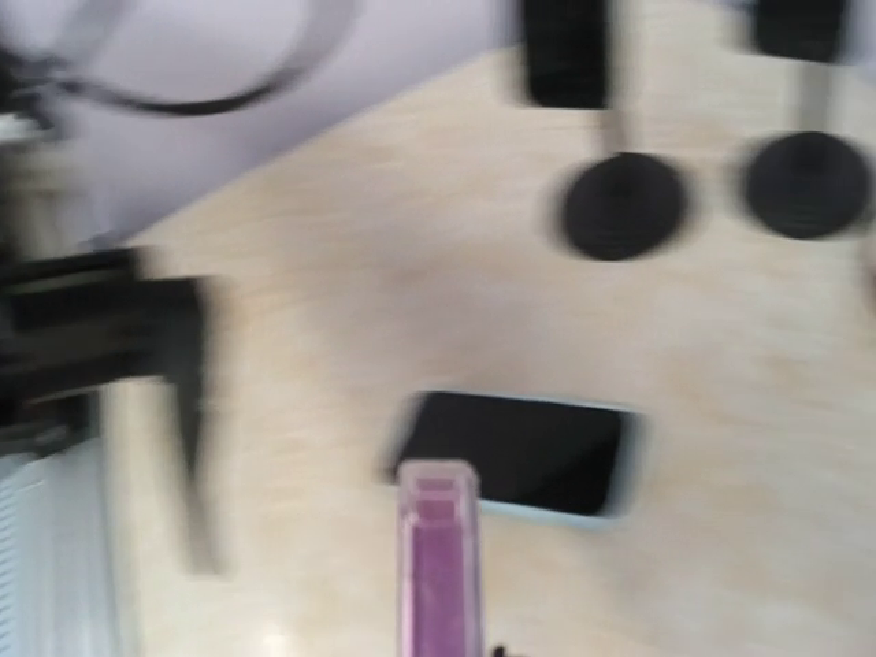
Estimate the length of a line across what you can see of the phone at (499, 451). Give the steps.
Physical span ≈ 14.0 cm
Endpoints: (404, 438), (632, 470)
Span in the image = √((632 - 404)² + (470 - 438)²) = 230 px
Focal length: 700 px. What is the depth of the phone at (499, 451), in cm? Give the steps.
Distance = focal length · physical span / span in the image = 700 · 14.0 / 230 = 42.6 cm
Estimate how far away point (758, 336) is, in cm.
41.0
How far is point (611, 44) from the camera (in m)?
0.373
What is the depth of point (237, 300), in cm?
60.0
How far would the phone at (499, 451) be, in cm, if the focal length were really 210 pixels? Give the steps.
Distance = focal length · physical span / span in the image = 210 · 14.0 / 230 = 12.8 cm
